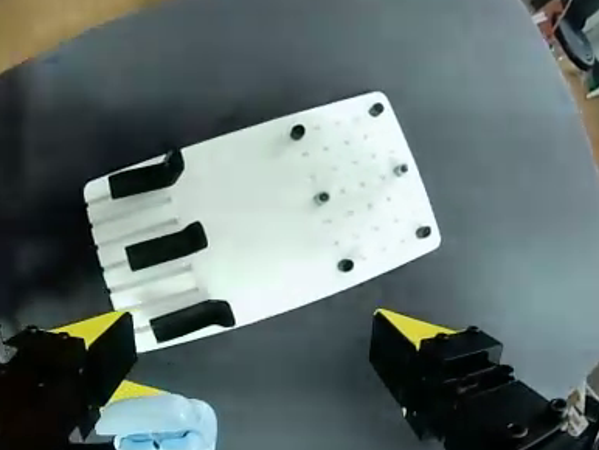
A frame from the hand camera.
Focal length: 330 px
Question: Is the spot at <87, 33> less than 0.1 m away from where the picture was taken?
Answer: no

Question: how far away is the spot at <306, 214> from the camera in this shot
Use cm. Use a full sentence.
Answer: The spot at <306, 214> lies at roughly 27.6 cm from the camera.

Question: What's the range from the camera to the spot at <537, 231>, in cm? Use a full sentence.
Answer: In this image, the depth of the spot at <537, 231> is roughly 32.3 cm.

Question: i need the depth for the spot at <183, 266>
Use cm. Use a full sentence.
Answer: The camera sees the spot at <183, 266> at a depth of 25.7 cm.

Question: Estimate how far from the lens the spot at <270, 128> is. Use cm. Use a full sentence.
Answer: In this image, the depth of the spot at <270, 128> is roughly 27.8 cm.

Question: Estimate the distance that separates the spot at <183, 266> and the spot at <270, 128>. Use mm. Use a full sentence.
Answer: The direct distance between the spot at <183, 266> and the spot at <270, 128> works out to 140 mm.

